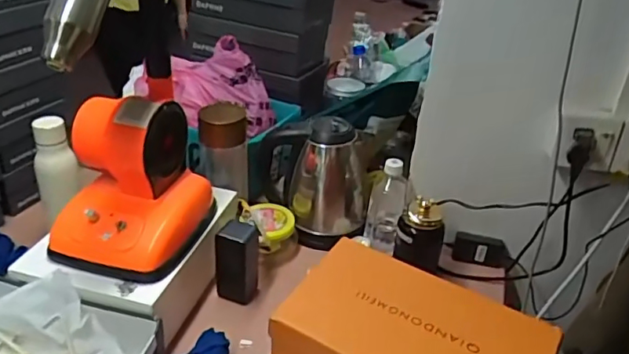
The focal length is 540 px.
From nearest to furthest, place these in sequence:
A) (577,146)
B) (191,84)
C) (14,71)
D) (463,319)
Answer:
1. (463,319)
2. (577,146)
3. (14,71)
4. (191,84)

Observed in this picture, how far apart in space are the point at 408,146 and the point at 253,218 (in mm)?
485

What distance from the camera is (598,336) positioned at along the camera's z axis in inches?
37.16

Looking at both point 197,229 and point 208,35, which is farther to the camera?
point 208,35

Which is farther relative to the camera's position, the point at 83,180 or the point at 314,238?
the point at 314,238

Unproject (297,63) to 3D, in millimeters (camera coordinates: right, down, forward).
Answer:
(-41, -276, 1306)

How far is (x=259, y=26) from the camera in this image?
1225mm

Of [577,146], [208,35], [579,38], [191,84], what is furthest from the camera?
[208,35]

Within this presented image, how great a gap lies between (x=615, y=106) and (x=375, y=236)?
44.4cm

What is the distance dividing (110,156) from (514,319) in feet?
1.87

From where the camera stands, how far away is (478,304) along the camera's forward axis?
2.070 ft

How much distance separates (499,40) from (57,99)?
963mm

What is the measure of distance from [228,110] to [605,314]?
73.6 cm

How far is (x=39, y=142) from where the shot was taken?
869 mm

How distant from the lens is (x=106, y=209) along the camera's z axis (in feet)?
2.49

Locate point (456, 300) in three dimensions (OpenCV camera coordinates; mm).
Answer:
(167, 145, 633)

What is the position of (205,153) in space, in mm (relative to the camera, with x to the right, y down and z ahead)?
(-193, -42, 959)

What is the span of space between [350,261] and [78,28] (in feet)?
1.34

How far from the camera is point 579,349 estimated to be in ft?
3.13

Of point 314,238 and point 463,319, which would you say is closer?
point 463,319

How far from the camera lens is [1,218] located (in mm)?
991

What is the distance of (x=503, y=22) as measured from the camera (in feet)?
4.00

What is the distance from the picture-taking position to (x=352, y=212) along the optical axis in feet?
3.29
